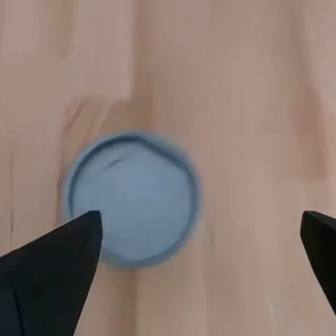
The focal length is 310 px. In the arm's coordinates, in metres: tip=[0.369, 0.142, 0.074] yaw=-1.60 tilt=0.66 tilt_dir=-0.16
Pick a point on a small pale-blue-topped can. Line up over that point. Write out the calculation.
Small pale-blue-topped can: pixel (131, 198)
Where the gripper would land: (191, 231)
Gap right in the image ~ -0.028 m
Gap up in the image ~ 0.014 m
Image right, in the arm's axes = (cos(yaw), sin(yaw)) = (cos(-1.60), sin(-1.60)) = (-0.029, -1.000)
Image up, in the arm's axes = (-sin(yaw), cos(yaw)) = (1.000, -0.029)
Move = gap right * image right + gap up * image up = -0.028 * (-0.029, -1.000) + 0.014 * (1.000, -0.029) = (0.015, 0.028) m
Goal = tip + move = (0.369, 0.142) + (0.015, 0.028) = (0.384, 0.170) m
Length of the move = sqrt(0.015**2 + 0.028**2) = 0.032 m
Lined up before moving (within 0.02 m)? 0.032 >= 0.02, so no
